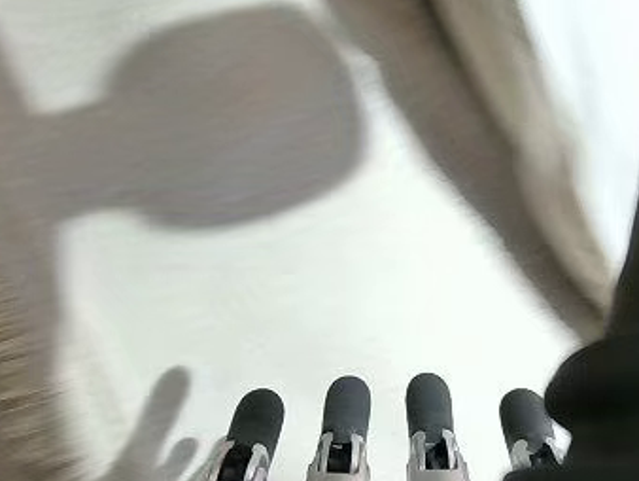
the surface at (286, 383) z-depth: 29.4 centimetres
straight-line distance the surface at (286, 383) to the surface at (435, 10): 24.0 centimetres
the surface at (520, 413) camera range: 11.6 centimetres
